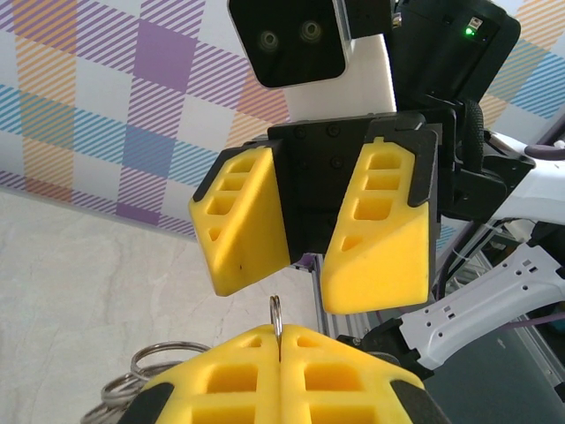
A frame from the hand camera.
The spot at (320, 238) appears at a camera distance of 18 cm.
The vector from the spot at (519, 344) to the spot at (403, 28) has a length of 86 cm.
Measured from the camera, the spot at (455, 303) is 43 cm away.
The distance from the spot at (171, 77) to the spot at (455, 303) is 54 cm.
